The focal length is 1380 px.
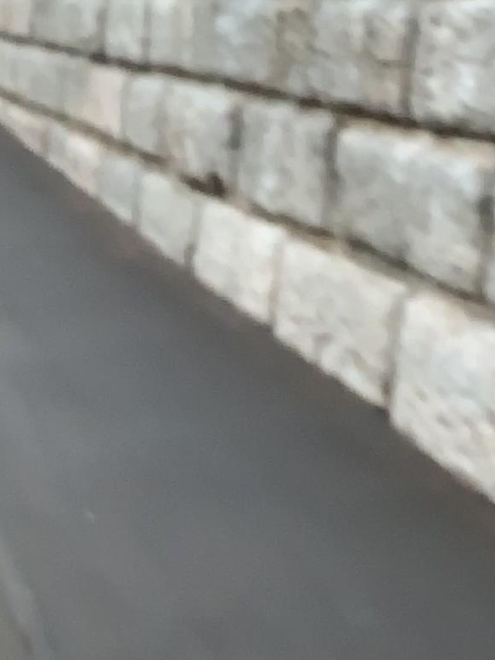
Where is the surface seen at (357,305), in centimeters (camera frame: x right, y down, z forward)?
(39, -9, 488)

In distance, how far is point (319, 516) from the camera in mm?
3746

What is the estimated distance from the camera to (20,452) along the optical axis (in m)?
4.19

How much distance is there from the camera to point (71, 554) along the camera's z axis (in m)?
3.48

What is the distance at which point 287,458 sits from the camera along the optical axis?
13.7ft

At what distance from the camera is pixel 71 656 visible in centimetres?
298

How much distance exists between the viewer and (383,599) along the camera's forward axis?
3266 mm

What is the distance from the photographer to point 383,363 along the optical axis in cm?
463

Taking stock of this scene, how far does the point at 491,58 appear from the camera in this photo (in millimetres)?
3934

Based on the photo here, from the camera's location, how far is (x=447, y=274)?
4256mm
